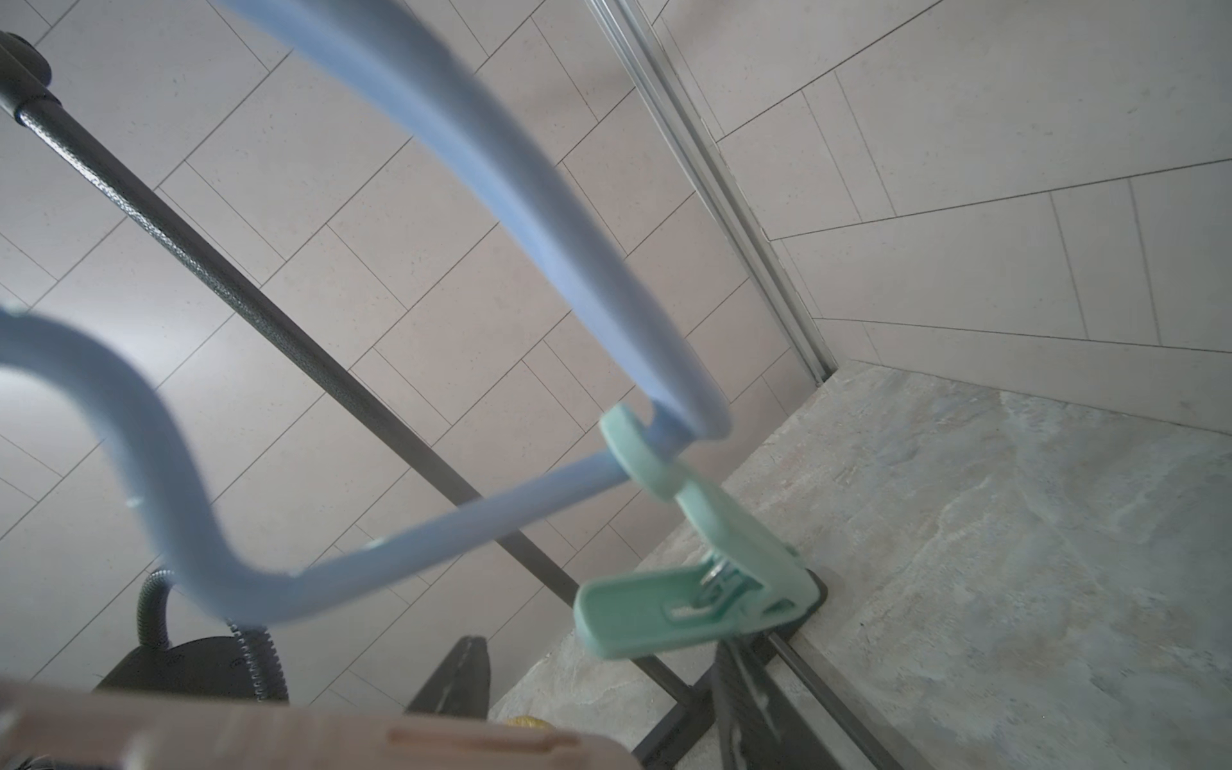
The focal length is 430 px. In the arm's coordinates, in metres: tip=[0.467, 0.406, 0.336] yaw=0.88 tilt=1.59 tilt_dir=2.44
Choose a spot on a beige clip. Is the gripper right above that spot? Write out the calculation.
Beige clip: at (412, 744)
Going straight down, the gripper lands: below the picture
Gap right in the picture ≈ -0.004 m
Gap up in the picture ≈ -0.031 m, after correcting for the viewing angle (in raw pixels, the point is above the landing spot)
Picture right, in the arm's axes = (cos(yaw), sin(yaw)) = (cos(0.88), sin(0.88)) = (0.637, 0.771)
Picture up, in the arm's axes = (-sin(yaw), cos(yaw)) = (-0.771, 0.637)
Move = gap right * picture right + gap up * picture up = -0.004 * (0.637, 0.771) + (-0.031) * (-0.771, 0.637) = (0.021, -0.023) m
Goal = tip + move = (0.467, 0.406) + (0.021, -0.023) = (0.488, 0.383) m
Length of the move = sqrt(0.021^2 + (-0.023)^2) = 0.031 m
Lined up (within 0.02 m)? 0.031 >= 0.02, so no
